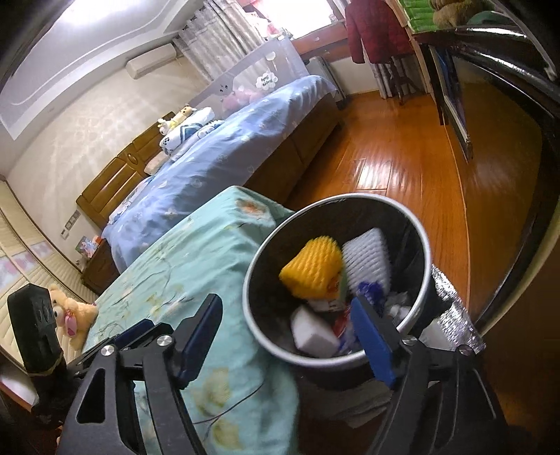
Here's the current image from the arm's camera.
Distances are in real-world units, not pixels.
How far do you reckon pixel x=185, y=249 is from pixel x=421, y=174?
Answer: 39.1 in.
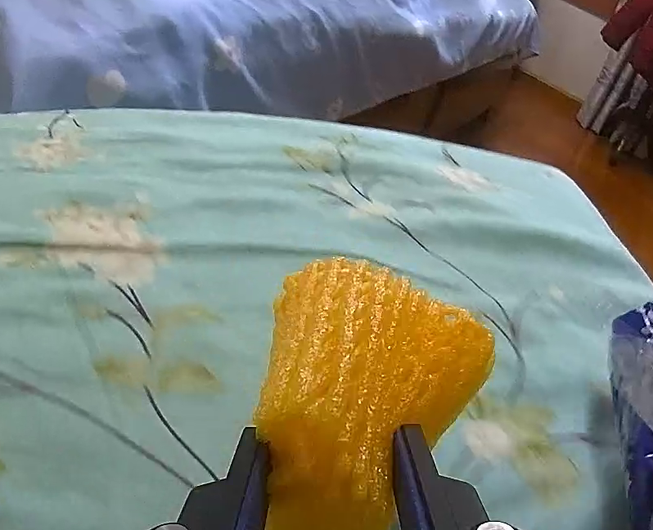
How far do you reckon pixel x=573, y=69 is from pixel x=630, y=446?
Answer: 101.7 in.
